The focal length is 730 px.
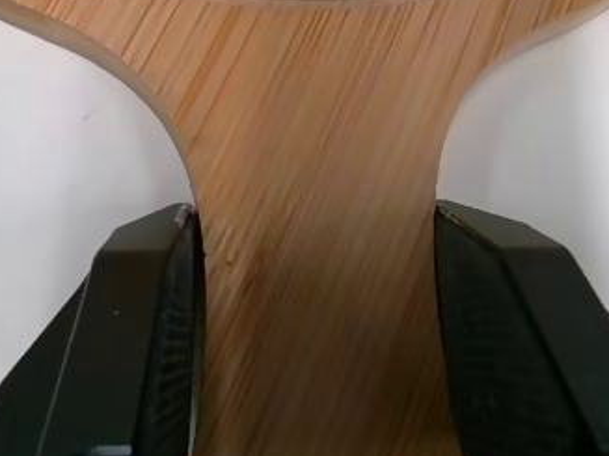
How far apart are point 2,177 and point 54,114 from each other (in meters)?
0.012

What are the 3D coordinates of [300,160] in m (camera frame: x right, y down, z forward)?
(-0.001, -0.009, 0.096)

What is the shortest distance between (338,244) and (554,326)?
0.106 ft

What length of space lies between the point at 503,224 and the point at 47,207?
0.062 meters

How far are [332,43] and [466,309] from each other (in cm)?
4.1

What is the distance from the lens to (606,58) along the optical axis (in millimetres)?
121

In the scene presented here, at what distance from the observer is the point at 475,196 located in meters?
0.112

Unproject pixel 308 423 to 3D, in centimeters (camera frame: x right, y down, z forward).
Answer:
(0.0, 2.3, 9.0)

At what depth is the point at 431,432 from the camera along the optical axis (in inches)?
3.60

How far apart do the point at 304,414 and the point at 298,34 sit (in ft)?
0.164

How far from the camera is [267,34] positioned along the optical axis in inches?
3.92

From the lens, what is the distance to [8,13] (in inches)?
4.00

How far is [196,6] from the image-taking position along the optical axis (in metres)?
0.100

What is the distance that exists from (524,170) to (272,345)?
0.049 meters

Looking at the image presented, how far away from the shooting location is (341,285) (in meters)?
0.094

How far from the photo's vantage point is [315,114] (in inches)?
3.86

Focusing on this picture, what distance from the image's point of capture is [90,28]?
97 mm

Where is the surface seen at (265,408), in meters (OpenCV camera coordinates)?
(-0.005, 0.021, 0.090)
